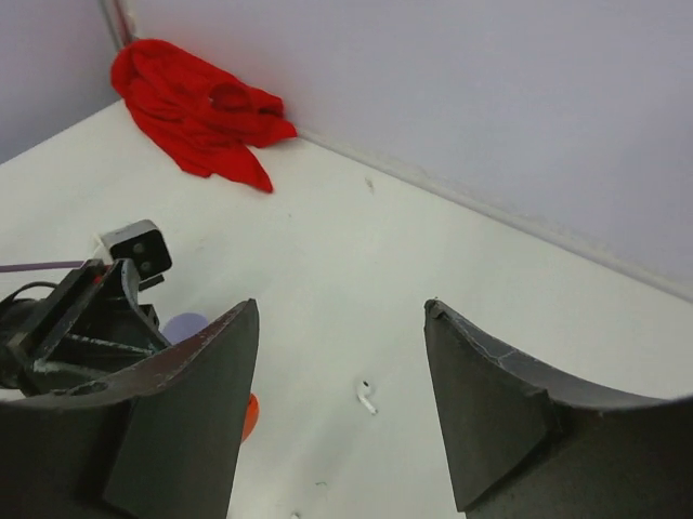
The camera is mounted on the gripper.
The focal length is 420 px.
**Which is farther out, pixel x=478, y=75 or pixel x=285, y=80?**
pixel x=285, y=80

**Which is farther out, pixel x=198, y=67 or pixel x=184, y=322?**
pixel x=198, y=67

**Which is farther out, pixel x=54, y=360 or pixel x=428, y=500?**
pixel x=428, y=500

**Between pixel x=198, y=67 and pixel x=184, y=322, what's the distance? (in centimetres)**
38.8cm

